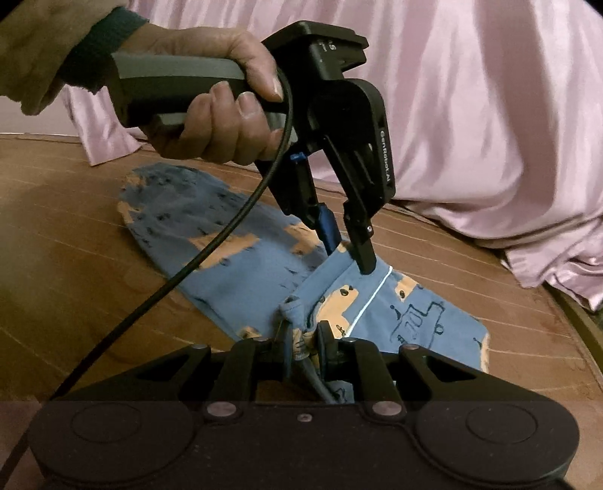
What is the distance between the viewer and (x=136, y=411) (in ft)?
0.153

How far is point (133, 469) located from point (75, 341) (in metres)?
0.165

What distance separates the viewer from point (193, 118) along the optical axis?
13.3cm

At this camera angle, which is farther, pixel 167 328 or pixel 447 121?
pixel 447 121

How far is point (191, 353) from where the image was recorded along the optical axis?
0.080m

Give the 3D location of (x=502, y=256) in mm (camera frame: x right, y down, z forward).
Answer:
(437, -7, 509)

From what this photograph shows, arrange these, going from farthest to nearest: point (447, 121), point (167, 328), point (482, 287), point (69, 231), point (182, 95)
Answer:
1. point (447, 121)
2. point (482, 287)
3. point (69, 231)
4. point (167, 328)
5. point (182, 95)

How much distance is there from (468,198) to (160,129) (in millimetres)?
540

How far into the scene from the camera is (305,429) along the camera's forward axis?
4.8 cm

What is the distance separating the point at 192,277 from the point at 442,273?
33.6cm

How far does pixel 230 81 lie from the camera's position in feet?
0.453

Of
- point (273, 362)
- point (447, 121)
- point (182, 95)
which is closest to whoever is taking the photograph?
point (273, 362)

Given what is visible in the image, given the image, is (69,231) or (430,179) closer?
(69,231)

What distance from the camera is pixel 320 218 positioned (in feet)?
0.761

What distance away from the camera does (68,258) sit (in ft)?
0.623

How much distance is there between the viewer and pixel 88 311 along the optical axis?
15.8 centimetres

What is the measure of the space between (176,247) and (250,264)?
0.074 meters

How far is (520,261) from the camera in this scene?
18.43 inches

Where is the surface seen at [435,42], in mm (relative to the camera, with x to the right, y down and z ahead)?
(251, -422, 377)

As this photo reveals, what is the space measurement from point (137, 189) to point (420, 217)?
0.516m

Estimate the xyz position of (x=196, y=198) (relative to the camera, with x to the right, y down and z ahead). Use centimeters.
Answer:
(-13.9, -7.8, 32.9)

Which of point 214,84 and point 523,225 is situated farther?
point 523,225

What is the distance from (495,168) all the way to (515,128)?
0.098m
